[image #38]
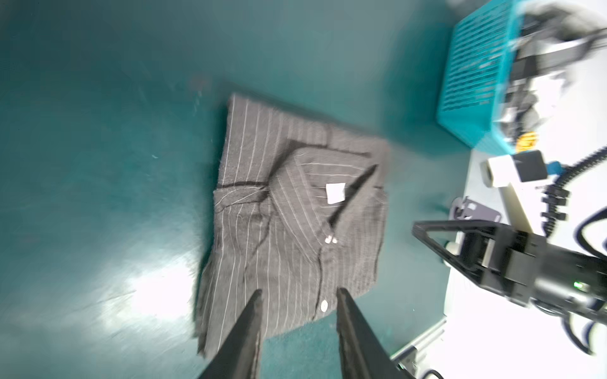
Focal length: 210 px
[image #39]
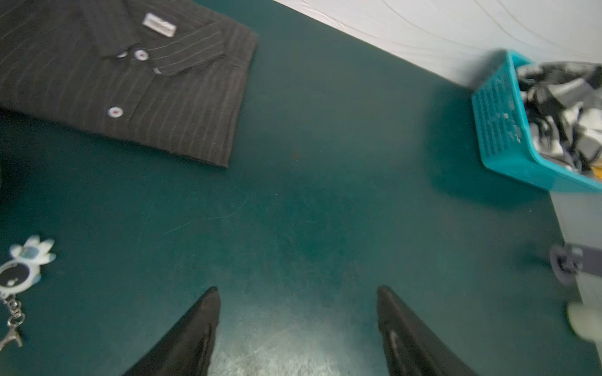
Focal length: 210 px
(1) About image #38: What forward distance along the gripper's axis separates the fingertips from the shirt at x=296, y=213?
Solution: Around 5.1 inches forward.
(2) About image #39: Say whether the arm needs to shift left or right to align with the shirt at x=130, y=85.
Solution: Left for the shirt at x=130, y=85.
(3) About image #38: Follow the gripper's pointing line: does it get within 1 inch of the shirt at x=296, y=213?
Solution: no
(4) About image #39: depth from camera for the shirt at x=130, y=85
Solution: Roughly 9.9 inches from the viewpoint.
